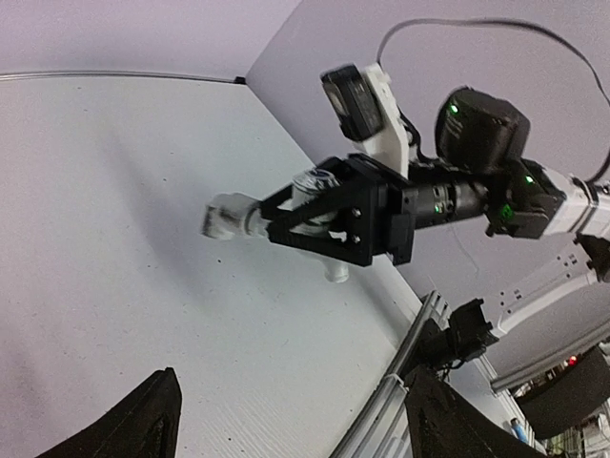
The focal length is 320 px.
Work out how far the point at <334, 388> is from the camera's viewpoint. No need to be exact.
Roughly 0.40 m from the viewpoint.
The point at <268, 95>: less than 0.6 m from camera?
no
